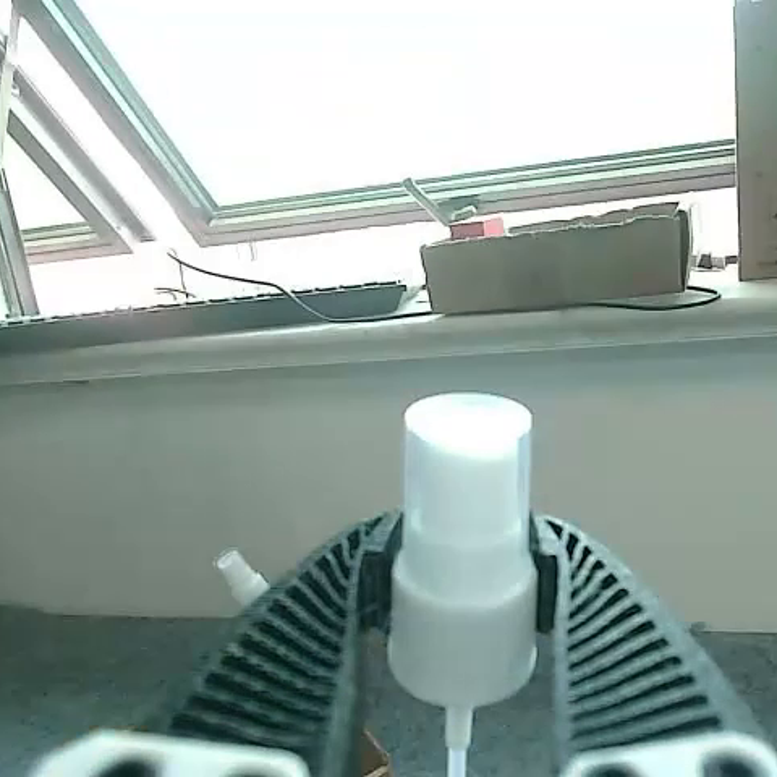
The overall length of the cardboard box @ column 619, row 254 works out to 17.6 cm.
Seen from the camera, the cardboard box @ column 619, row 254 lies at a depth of 46.3 cm.
